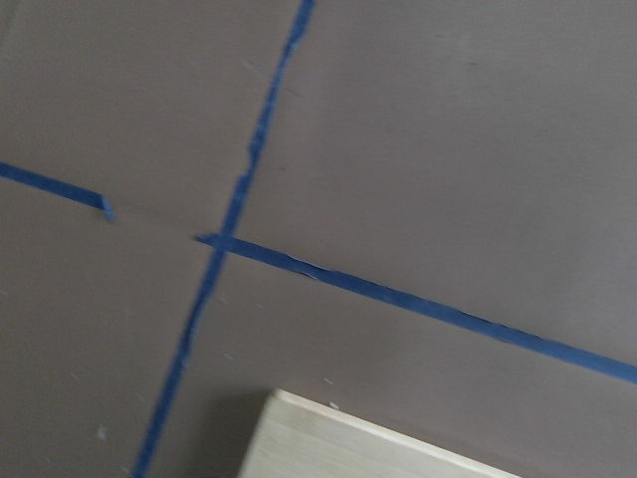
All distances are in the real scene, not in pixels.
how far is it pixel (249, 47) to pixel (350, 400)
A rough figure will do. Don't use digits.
twenty-five centimetres
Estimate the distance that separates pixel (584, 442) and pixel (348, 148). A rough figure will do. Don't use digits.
twenty-four centimetres
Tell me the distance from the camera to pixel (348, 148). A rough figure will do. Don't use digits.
thirty-one centimetres
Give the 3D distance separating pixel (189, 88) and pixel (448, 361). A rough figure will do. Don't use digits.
twenty-six centimetres
